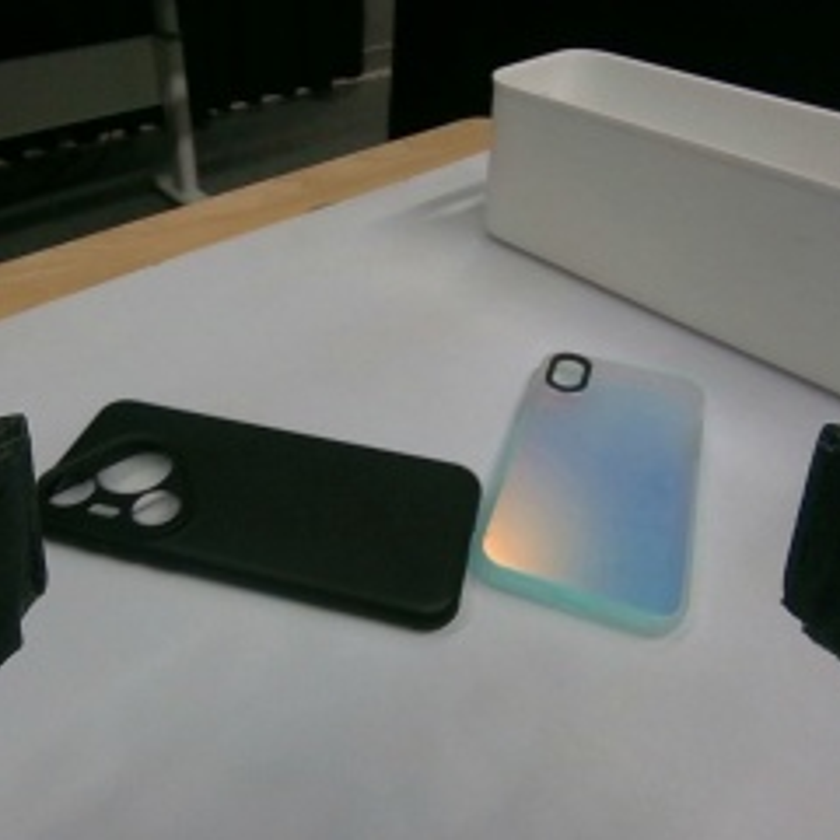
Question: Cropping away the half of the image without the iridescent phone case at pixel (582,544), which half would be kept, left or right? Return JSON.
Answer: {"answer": "right"}

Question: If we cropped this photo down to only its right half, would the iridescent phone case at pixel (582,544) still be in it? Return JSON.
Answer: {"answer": "yes"}

